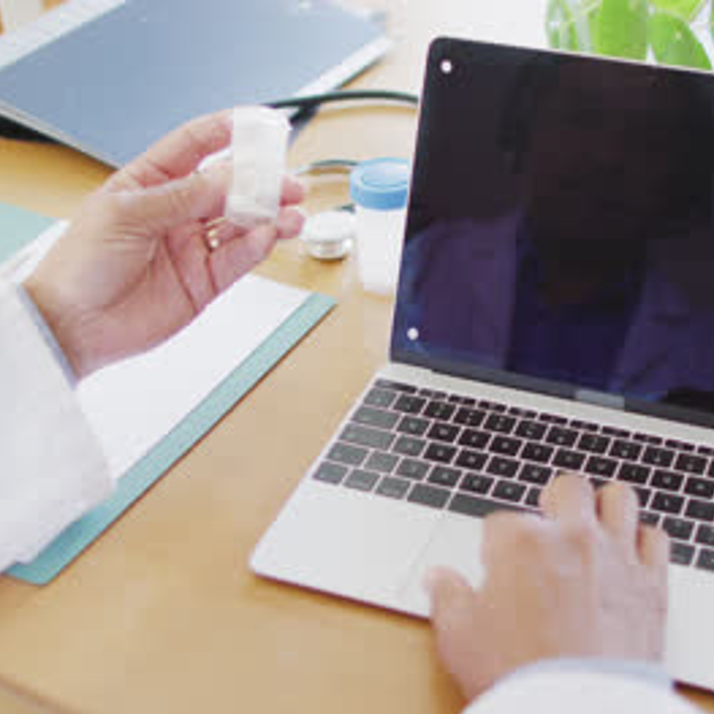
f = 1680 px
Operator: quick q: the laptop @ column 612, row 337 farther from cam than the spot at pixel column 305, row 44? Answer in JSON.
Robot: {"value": false}
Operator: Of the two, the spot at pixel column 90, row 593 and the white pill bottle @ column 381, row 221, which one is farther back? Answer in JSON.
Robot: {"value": "white pill bottle @ column 381, row 221"}
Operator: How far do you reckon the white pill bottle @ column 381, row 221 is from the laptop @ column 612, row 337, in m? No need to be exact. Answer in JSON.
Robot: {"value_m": 0.18}
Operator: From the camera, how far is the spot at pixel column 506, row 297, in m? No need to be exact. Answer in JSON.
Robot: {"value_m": 0.93}
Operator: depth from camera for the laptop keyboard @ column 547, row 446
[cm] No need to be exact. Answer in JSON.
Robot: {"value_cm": 90}
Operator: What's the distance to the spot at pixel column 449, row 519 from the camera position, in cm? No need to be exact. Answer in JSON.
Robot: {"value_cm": 86}
